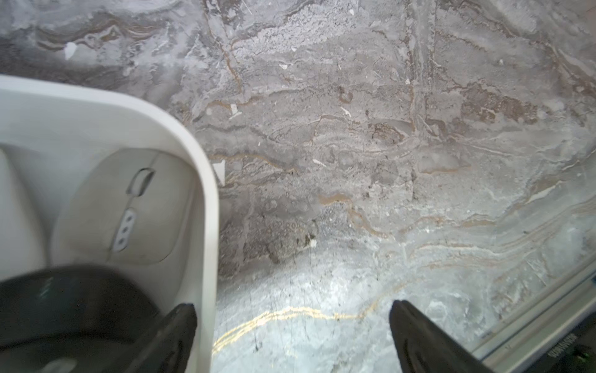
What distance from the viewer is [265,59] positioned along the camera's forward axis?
0.179 meters

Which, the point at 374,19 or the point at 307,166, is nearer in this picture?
the point at 307,166

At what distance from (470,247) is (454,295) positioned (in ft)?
0.159

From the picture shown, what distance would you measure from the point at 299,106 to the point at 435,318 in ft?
0.729

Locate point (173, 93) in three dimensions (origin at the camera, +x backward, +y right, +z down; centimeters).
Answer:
(-15.9, -9.1, -7.0)

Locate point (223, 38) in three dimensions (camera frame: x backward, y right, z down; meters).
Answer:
(-0.172, -0.057, -0.117)

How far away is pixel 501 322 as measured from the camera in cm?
21.5

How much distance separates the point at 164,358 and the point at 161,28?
0.202m

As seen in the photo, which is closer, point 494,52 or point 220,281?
point 220,281

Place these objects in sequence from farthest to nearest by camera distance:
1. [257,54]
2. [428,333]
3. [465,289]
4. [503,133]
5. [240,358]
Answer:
[503,133], [465,289], [257,54], [240,358], [428,333]

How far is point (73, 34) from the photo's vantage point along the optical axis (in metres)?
0.148

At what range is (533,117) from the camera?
25.3cm

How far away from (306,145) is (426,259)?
153 millimetres

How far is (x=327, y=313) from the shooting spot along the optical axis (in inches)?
6.81

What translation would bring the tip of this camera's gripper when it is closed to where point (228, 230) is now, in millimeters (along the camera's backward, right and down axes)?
(-65, -50, -22)

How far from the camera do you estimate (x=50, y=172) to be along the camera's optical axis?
0.440 feet

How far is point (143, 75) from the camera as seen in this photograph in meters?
0.156

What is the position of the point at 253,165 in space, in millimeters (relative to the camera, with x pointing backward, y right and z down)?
(-169, -32, -19)

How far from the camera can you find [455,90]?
0.227m

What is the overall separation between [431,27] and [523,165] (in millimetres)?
182

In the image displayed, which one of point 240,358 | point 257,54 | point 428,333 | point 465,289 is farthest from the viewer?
point 465,289

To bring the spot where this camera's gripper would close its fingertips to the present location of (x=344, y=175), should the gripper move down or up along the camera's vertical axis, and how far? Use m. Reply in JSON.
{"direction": "up", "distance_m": 0.063}

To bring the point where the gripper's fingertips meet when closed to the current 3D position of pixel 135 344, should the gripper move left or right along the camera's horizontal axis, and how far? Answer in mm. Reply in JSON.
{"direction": "left", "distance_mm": 51}

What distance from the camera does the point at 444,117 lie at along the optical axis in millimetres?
220

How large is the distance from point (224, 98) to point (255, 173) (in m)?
0.062

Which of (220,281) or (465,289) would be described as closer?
(220,281)

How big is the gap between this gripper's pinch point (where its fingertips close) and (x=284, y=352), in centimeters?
9.6
